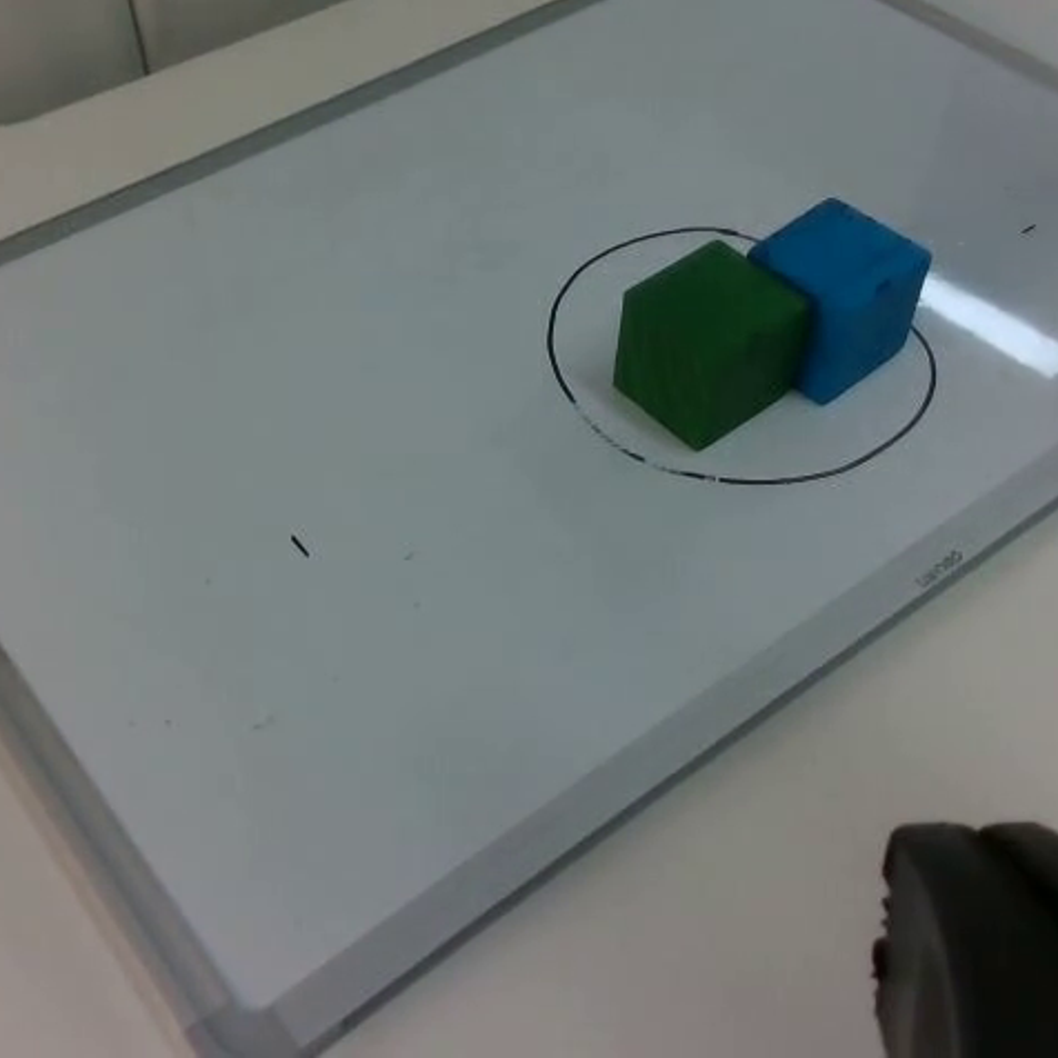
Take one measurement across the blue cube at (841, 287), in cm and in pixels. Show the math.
Real size ≈ 6.7 cm
Endpoints: (795, 218), (889, 358)
Size in the image = √((889 − 795)² + (358 − 218)²) = 169 px
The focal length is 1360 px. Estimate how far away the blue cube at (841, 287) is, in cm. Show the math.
Distance from the camera = focal length × real size / size in the image = 1360 × 6.7 / 169 = 53.9 cm
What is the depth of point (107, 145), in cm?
68.2
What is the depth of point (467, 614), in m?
0.480
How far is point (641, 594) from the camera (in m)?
0.482
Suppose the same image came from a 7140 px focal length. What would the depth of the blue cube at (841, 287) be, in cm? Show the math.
Distance from the camera = focal length × real size / size in the image = 7140 × 6.7 / 169 = 283.1 cm
